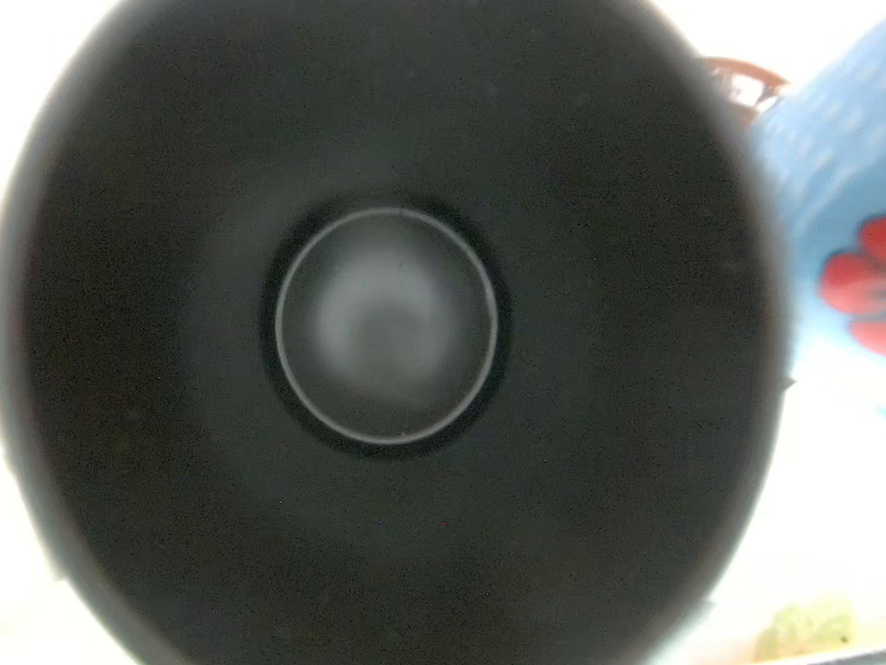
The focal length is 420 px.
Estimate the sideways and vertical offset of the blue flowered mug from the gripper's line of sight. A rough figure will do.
Right 0.08 meters / up 0.08 meters
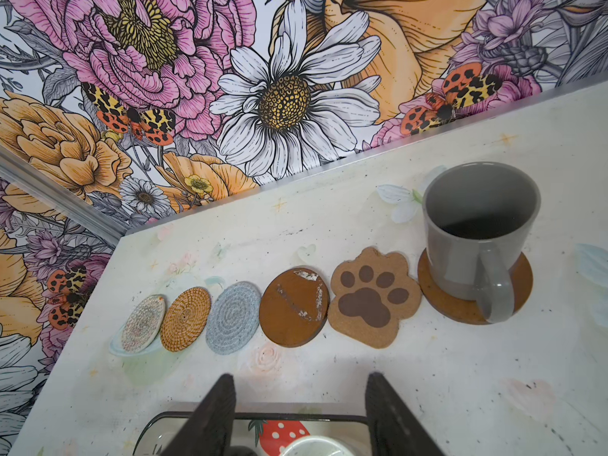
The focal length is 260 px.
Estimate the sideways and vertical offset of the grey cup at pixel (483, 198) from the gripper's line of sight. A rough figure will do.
Right 0.18 meters / up 0.01 meters
